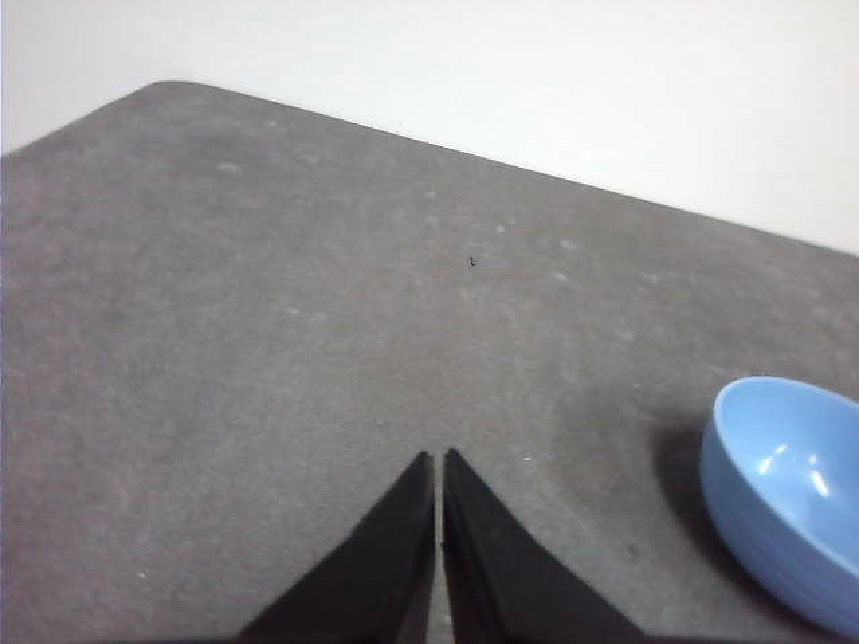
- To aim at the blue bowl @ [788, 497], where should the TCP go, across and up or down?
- 178 mm to the right / 123 mm down
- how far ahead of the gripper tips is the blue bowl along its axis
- 158 mm
